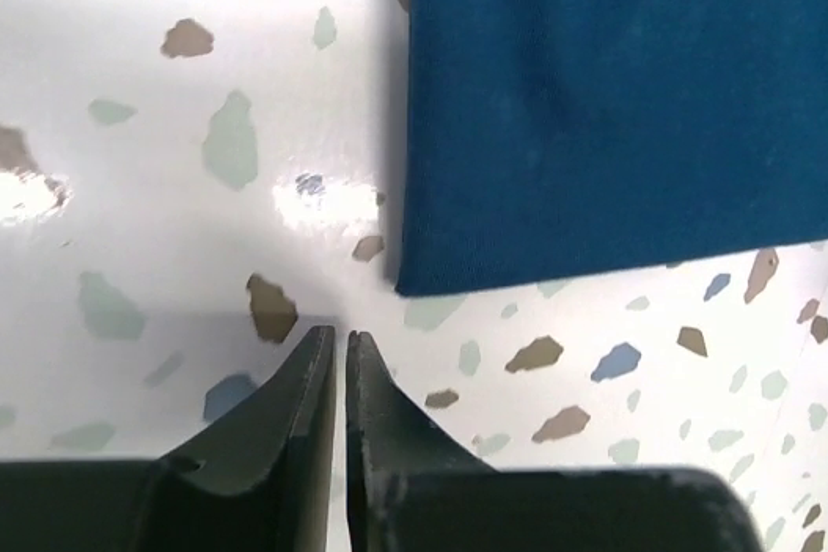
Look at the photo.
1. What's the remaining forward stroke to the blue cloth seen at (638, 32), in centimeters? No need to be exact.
~5 cm
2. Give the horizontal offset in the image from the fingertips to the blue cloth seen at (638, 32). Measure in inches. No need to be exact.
3 in right
